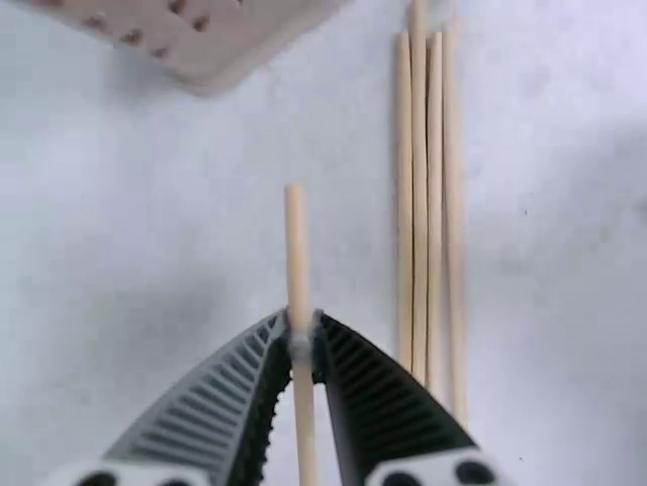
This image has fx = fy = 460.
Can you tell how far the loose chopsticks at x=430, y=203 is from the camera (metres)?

Estimated at 0.185 m.

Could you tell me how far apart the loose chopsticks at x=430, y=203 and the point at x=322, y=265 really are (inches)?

Estimated: 2.0 in.

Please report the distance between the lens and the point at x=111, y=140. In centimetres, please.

About 19.6 cm from the camera.

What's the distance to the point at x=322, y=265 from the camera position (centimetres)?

I'd estimate 19.7 cm.

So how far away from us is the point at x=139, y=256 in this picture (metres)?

I'd estimate 0.208 m.

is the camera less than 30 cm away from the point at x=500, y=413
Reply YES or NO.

YES

